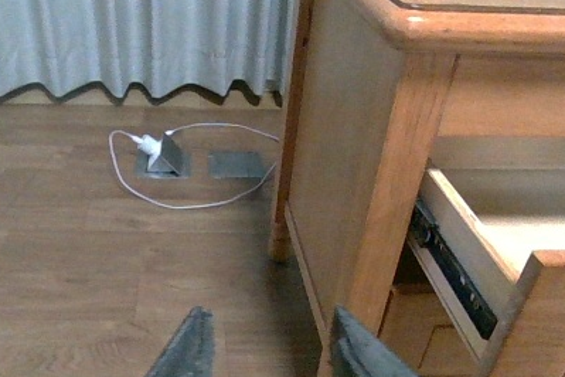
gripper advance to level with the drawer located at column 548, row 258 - 0.168m
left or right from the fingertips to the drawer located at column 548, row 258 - Right
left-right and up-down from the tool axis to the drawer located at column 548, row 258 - Right by 0.171m and down by 0.096m
